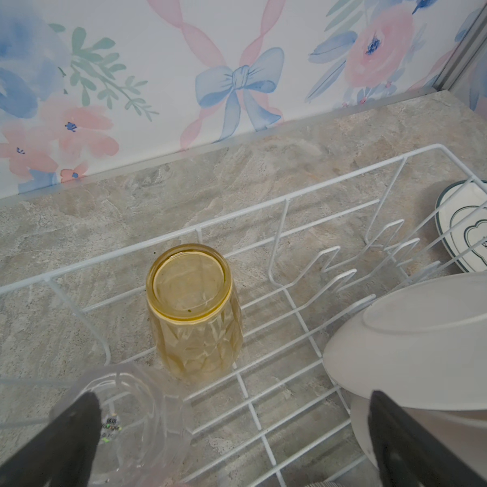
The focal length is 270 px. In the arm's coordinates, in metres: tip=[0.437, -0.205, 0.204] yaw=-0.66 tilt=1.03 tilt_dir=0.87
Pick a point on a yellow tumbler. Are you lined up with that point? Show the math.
Yellow tumbler: at (194, 311)
Going straight down, the gripper lands at: (219, 426)
Gap right in the image ≈ -0.020 m
Gap up in the image ≈ 0.059 m
Image right, in the arm's axes = (cos(yaw), sin(yaw)) = (cos(-0.66), sin(-0.66)) = (0.790, -0.613)
Image up, in the arm's axes = (-sin(yaw), cos(yaw)) = (0.613, 0.790)
Move = gap right × image right + gap up × image up = -0.020 × (0.790, -0.613) + 0.059 × (0.613, 0.790) = (0.020, 0.059) m
Goal = tip + move = (0.437, -0.205) + (0.020, 0.059) = (0.457, -0.146) m
Length of the move = √(0.020² + 0.059²) = 0.062 m
Lined up (within 0.02 m)? 0.062 ≥ 0.02, so no
